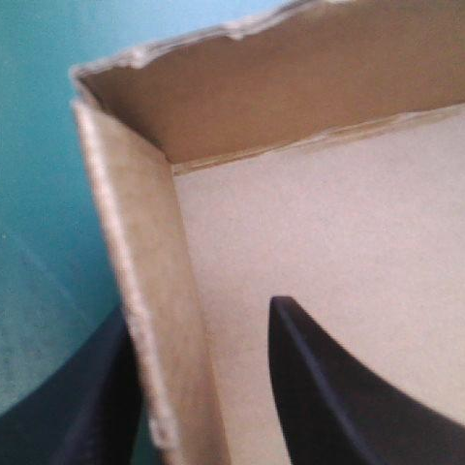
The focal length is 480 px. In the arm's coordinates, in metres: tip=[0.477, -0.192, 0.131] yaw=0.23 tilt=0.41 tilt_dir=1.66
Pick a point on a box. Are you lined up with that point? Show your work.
Box: at (313, 150)
Spot straight below the gripper: (196, 302)
Gap right in the picture ~ 0.044 m
Gap up in the picture ~ 0.053 m
Picture right, in the arm's axes = (cos(yaw), sin(yaw)) = (cos(0.23), sin(0.23)) = (0.974, 0.228)
Picture up, in the arm's axes = (-sin(yaw), cos(yaw)) = (-0.228, 0.974)
Move = gap right * picture right + gap up * picture up = 0.044 * (0.974, 0.228) + 0.053 * (-0.228, 0.974) = (0.031, 0.062) m
Target = tip + move = (0.477, -0.192) + (0.031, 0.062) = (0.508, -0.130) m
Distance to move = sqrt(0.031**2 + 0.062**2) = 0.069 m
Lined up (within 0.02 m)? 0.069 >= 0.02, so no
